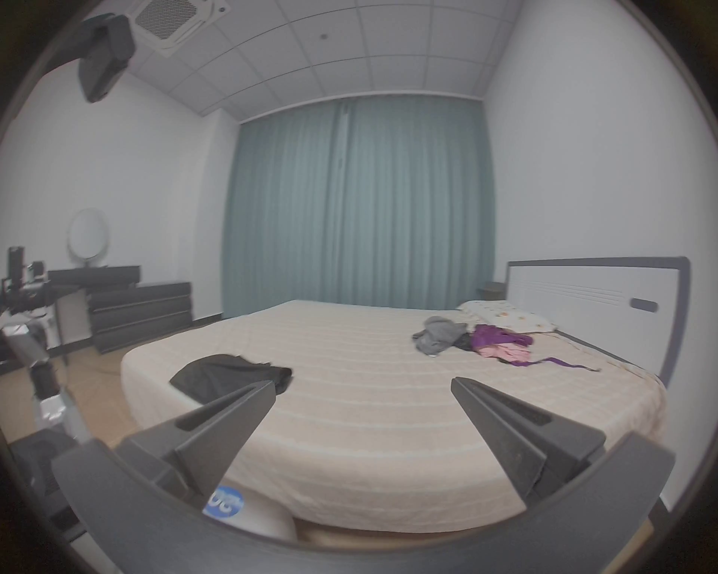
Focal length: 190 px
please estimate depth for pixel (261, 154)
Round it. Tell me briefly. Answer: Close to 2.1 m.
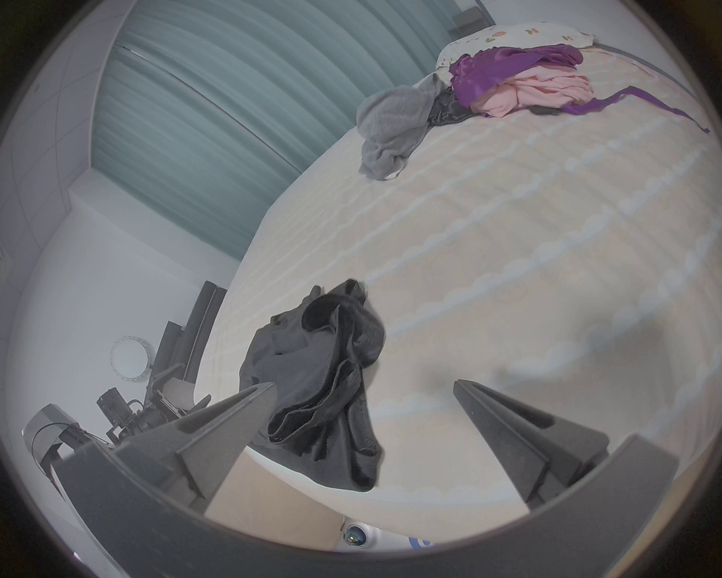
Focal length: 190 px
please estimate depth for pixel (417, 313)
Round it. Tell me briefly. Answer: Close to 0.2 m.
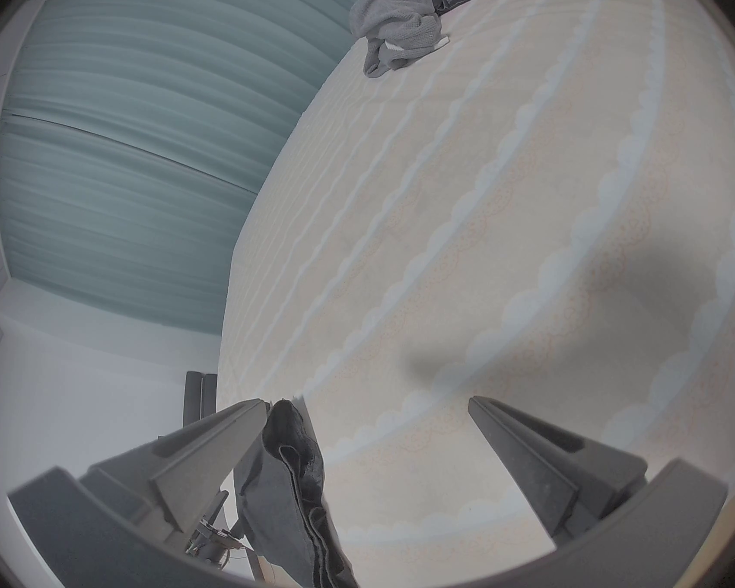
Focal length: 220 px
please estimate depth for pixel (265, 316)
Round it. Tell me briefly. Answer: Close to 0.4 m.
